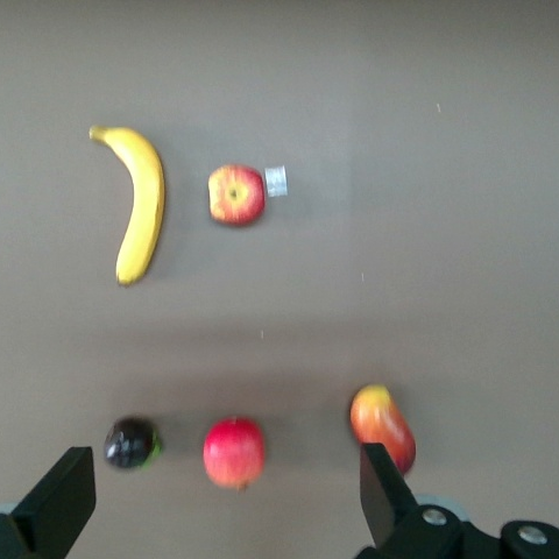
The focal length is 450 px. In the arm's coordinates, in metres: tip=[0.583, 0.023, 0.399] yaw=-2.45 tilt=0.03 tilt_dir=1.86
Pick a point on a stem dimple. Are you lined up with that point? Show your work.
Stem dimple: pixel (234, 196)
Going straight down, the gripper lands at: (254, 295)
Error right in the picture ≈ -0.018 m
Error up in the picture ≈ 0.119 m
Picture right, in the arm's axes = (cos(yaw), sin(yaw)) = (cos(-2.45), sin(-2.45)) = (-0.770, -0.638)
Picture up, in the arm's axes = (-sin(yaw), cos(yaw)) = (0.638, -0.770)
Move = error right · picture right + error up · picture up = -0.018 · (-0.770, -0.638) + 0.119 · (0.638, -0.770) = (0.090, -0.080) m
New position = tip + move = (0.583, 0.023) + (0.090, -0.080) = (0.673, -0.057) m
Distance to move = √(0.090² + (-0.080)²) = 0.120 m
Lined up (within 0.02 m)? 0.120 ≥ 0.02, so no
